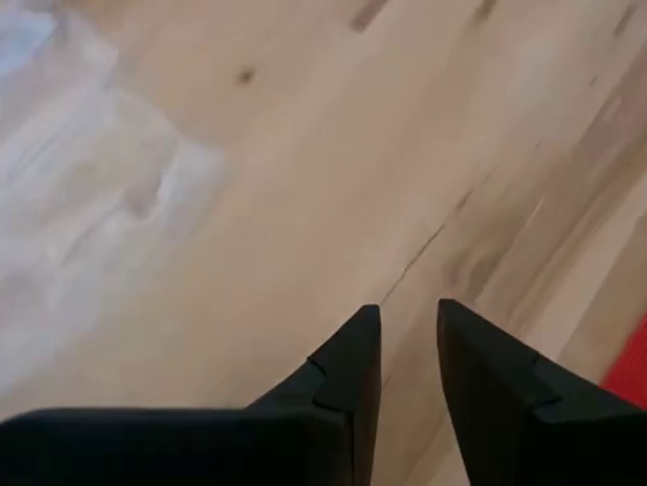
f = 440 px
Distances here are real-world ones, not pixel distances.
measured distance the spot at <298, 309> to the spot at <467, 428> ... 140mm
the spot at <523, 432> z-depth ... 59mm
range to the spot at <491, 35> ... 246mm
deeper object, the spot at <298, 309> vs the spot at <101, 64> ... the spot at <101, 64>
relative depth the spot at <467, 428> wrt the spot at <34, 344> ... -145mm
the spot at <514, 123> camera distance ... 229mm
